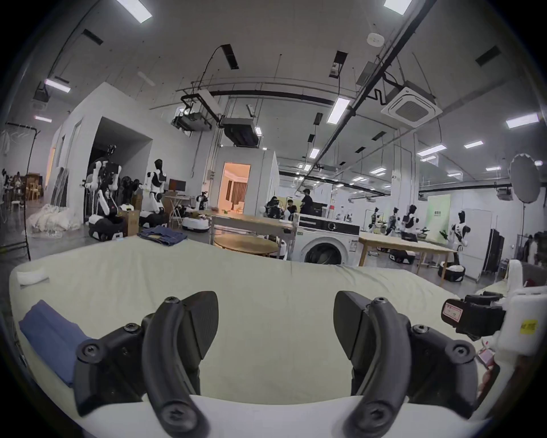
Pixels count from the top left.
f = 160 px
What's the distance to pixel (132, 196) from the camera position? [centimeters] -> It's roughly 330.6cm from the lens.
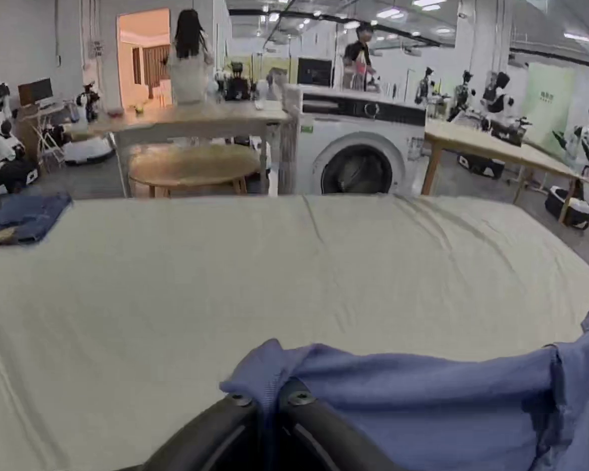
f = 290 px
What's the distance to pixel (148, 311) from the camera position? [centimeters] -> It's roughly 39.6cm from the lens.
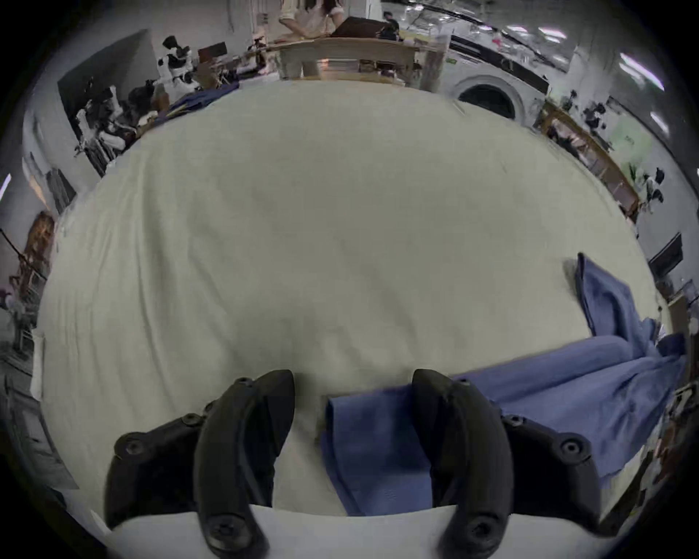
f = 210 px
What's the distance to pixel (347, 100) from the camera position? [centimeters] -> It's roughly 29.3cm from the lens.
